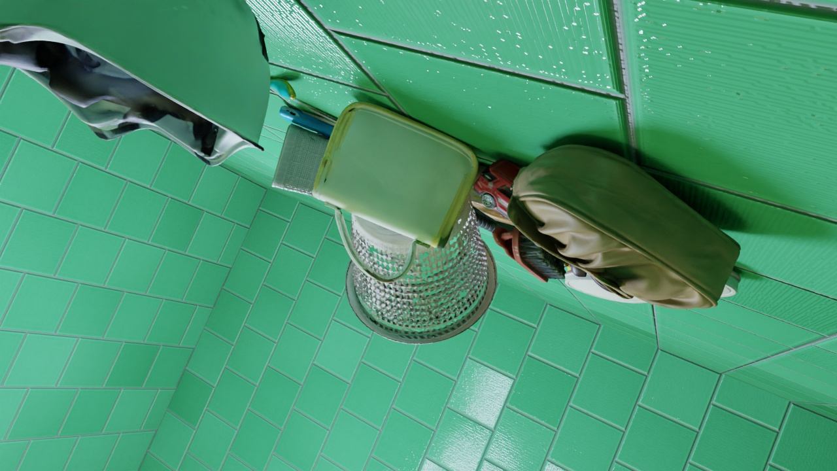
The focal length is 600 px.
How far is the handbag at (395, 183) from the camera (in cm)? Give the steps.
Edge pixels: (323, 154), (461, 211)
Real size: about 16.8 cm
Apparent size = sqrt((461 - 323)^2 + (211 - 154)^2) = 149 px
Distance from the camera = focal length * real size / apparent size = 600 * 16.8 / 149 = 67.7 cm
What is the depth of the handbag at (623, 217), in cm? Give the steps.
Edge pixels: (519, 170), (720, 296)
Real size: about 21.5 cm
Apparent size = sqrt((720 - 519)^2 + (296 - 170)^2) = 237 px
Distance from the camera = focal length * real size / apparent size = 600 * 21.5 / 237 = 54.4 cm
